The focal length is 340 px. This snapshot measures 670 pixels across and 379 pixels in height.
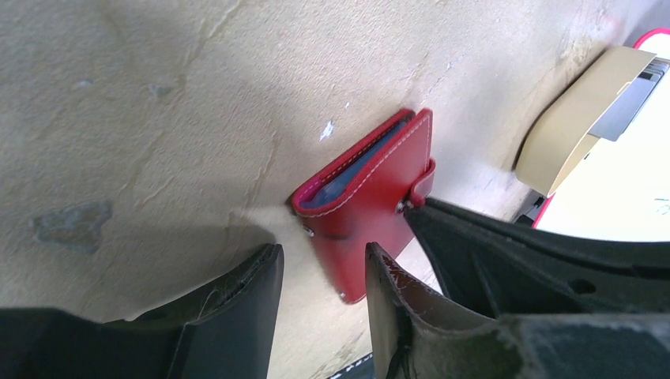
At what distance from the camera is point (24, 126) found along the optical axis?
0.069m

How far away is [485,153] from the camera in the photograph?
0.279 metres

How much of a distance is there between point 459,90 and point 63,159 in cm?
17.9

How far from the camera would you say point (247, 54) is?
0.093m

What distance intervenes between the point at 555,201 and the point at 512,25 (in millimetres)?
420

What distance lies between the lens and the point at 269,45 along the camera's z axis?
9.6cm

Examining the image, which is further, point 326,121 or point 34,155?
point 326,121

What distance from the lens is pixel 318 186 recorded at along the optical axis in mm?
142

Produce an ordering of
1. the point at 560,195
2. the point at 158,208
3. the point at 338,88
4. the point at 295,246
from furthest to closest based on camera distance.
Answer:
the point at 560,195 → the point at 295,246 → the point at 338,88 → the point at 158,208

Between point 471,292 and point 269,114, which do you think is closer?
point 269,114

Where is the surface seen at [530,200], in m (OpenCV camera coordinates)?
(0.333, 0.014, 0.591)

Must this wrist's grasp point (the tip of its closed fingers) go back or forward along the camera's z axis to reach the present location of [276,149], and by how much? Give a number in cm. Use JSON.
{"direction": "back", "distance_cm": 2.9}

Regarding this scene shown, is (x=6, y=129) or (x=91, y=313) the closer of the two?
(x=6, y=129)

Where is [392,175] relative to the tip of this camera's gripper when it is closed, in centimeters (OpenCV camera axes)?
(3.1, -3.3, 0.6)

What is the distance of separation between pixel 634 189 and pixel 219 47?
25.07 inches

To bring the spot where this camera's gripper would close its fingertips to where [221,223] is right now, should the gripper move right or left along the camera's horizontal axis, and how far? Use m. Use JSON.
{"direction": "left", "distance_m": 0.035}

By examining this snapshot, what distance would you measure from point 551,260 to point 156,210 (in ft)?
0.501

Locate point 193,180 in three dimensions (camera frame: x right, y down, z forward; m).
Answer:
(-0.045, -0.004, 0.103)

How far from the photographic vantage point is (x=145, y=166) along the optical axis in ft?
0.298

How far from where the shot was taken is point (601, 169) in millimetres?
491

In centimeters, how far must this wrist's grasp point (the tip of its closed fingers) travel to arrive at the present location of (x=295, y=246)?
1.9

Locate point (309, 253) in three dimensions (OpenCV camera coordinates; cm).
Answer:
(-1.6, 3.1, 17.4)

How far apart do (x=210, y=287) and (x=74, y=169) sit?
0.043 meters

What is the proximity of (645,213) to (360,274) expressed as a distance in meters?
0.579

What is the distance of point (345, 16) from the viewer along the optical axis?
0.357 feet

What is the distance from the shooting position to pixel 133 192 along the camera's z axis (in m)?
0.092

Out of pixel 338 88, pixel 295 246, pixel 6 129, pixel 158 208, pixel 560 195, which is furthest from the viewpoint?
pixel 560 195
